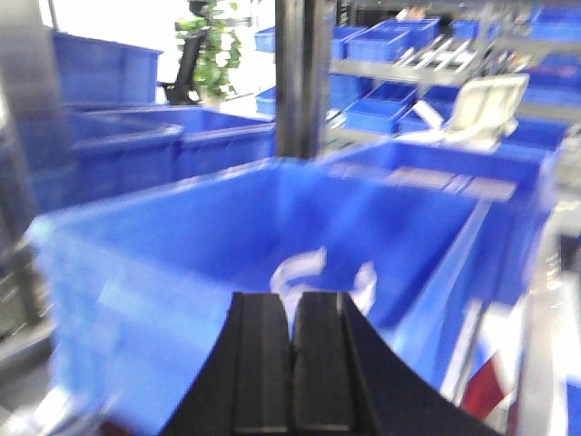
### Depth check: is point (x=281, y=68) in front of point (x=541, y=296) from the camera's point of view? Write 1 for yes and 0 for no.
0

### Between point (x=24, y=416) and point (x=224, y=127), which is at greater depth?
point (x=224, y=127)

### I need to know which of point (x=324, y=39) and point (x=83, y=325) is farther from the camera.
point (x=324, y=39)

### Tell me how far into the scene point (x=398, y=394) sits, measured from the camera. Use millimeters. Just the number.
78

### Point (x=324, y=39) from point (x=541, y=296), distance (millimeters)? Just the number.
612

